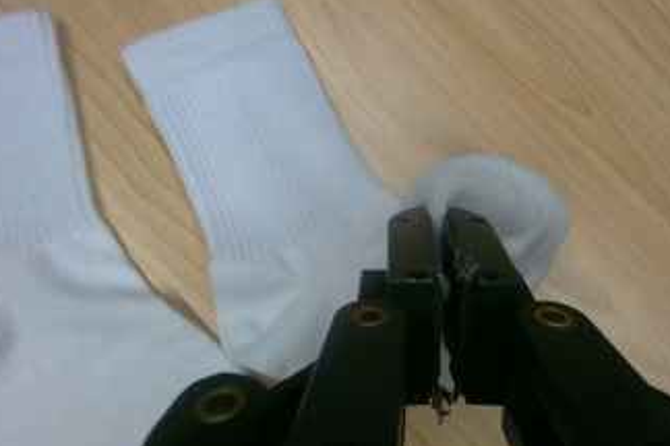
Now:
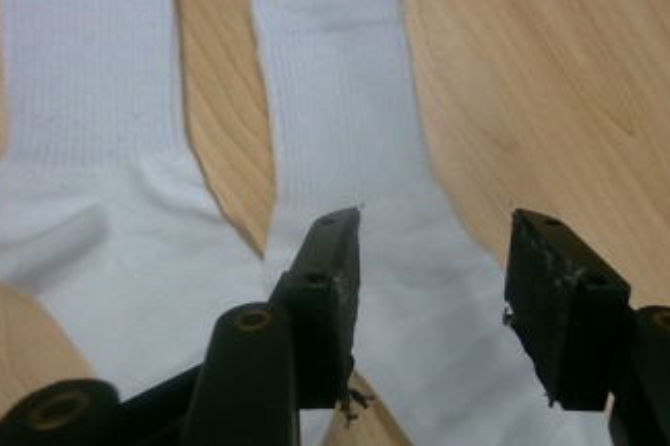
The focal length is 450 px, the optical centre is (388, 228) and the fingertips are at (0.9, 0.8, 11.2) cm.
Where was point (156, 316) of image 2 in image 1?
[87, 423]
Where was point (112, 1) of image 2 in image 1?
out of view
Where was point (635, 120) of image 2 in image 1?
[589, 99]
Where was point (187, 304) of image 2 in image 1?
[123, 400]
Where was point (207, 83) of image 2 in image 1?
[114, 147]
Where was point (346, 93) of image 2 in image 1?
[255, 123]
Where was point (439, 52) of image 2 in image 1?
[364, 68]
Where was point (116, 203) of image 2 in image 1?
[22, 299]
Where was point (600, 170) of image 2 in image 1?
[564, 157]
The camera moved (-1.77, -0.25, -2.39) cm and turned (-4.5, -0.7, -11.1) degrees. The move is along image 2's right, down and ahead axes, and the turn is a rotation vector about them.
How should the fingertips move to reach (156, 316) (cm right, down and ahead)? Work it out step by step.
In image 1: (87, 423)
Lens distortion: small
Corrected for the turn = (87, 423) rotated by (4.5, 0.7, 11.1) degrees = (75, 323)
Shift in x = 75 − 156 = -81 px
Pixels from centre = 75 − 388 = -313 px
Depth = (focal length × move right − pixels from centre × move ahead) / shift = (450 × (-1.77) − (-313) × (-2.39)) / (-81) = (-796.5 − 748.07) / (-81) = -1544.57 / (-81) = 19.1 cm
Right of the camera = (x − centre x) × depth / focal length = (156 − 388) × 19.1 / 450 = -9.8 cm
Down from the camera = (y − centre y) × depth / focal length = (316 − 228) × 19.1 / 450 = 3.7 cm
From the fingertips = (right, down, depth) − fingertips = (-9.8, 3.7, 19.1) − (0.9, 0.8, 11.2) = (-10.7, 2.9, 7.9) cm
Between the fingers? no
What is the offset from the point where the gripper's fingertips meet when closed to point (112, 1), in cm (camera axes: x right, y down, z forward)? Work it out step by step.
In image 1: out of view, so can't triangulate
Estimated depth ≈ 19.8 cm
Right of the camera ≈ -12.3 cm
Down from the camera ≈ -10.1 cm
From the fingertips = (right, down, depth) − fingertips = (-12.3, -10.1, 19.8) − (0.9, 0.8, 11.2) = (-13.2, -10.9, 8.6) cm
Between the fingers? no
